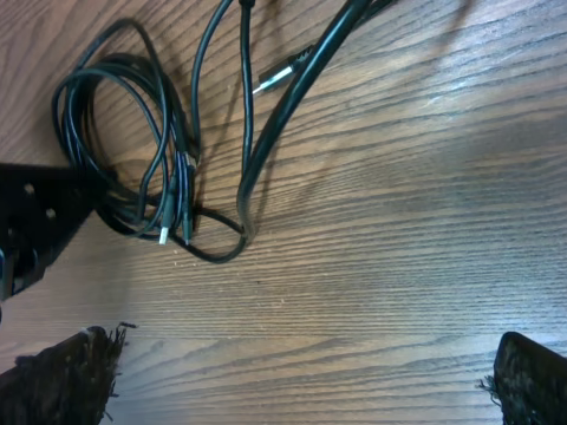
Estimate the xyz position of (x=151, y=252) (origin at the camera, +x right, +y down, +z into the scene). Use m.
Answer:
(-0.108, 0.033, 0.325)

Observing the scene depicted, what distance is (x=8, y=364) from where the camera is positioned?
0.546m

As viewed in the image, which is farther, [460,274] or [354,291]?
[354,291]

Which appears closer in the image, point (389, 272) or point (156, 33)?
point (389, 272)

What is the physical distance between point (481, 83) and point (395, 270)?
0.362ft

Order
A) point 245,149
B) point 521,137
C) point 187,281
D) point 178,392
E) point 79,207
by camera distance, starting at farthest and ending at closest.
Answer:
1. point 178,392
2. point 187,281
3. point 79,207
4. point 245,149
5. point 521,137

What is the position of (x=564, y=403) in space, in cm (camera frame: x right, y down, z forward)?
(5.3, 3.6, 6.8)

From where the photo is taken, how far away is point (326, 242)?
0.239 meters

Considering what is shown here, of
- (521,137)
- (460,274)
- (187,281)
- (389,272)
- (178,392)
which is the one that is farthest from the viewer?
(178,392)

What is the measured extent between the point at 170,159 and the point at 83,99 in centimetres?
9.3

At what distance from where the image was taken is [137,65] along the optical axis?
27.1cm

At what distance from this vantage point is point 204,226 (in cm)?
28.6

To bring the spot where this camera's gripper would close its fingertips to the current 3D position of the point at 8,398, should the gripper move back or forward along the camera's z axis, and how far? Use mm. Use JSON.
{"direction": "back", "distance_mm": 30}

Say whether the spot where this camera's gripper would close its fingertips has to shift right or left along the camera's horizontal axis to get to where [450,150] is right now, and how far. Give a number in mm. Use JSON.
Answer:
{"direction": "right", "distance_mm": 77}

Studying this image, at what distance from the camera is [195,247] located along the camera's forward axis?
0.977 ft

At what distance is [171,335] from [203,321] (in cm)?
4.7

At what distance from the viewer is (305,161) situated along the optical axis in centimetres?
23.0

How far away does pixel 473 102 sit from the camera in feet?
0.577

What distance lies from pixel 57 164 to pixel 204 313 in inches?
7.44

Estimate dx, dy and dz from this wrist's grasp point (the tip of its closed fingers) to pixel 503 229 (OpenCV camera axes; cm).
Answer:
(10.4, -2.6, 9.0)

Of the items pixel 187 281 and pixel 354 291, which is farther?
pixel 187 281

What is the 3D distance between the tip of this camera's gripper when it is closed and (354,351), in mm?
173

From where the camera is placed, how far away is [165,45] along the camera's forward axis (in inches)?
10.07

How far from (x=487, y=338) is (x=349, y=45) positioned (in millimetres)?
176

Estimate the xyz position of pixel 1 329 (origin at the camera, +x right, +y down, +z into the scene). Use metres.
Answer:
(-0.365, 0.153, 0.523)

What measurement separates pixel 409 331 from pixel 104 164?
265 millimetres

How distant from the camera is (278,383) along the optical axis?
0.297 metres
